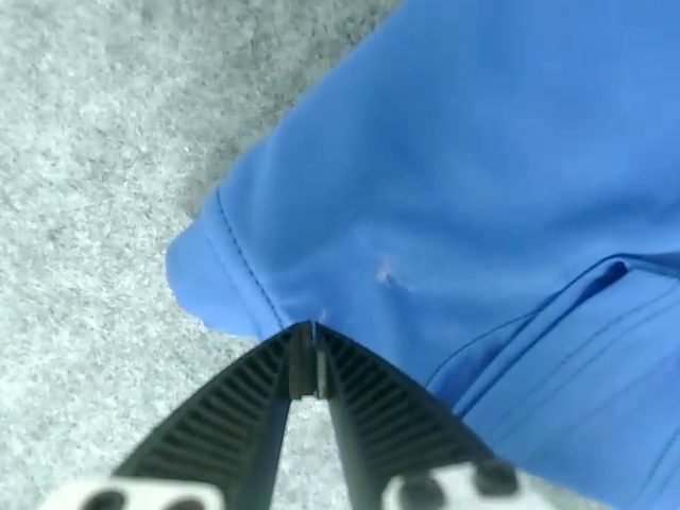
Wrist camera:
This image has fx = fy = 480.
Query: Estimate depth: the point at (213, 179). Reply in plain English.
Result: From where the picture was taken, the point at (213, 179) is about 15.7 cm away.
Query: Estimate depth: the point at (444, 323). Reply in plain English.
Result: From where the picture was taken, the point at (444, 323) is about 16.4 cm away.
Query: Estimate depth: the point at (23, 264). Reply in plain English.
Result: From where the picture was taken, the point at (23, 264) is about 16.8 cm away.
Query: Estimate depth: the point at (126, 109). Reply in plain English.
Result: From where the picture was taken, the point at (126, 109) is about 14.9 cm away.
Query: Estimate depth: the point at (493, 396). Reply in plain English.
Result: From where the picture was taken, the point at (493, 396) is about 17.2 cm away.
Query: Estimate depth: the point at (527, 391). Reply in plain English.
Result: From where the picture was taken, the point at (527, 391) is about 17.2 cm away.
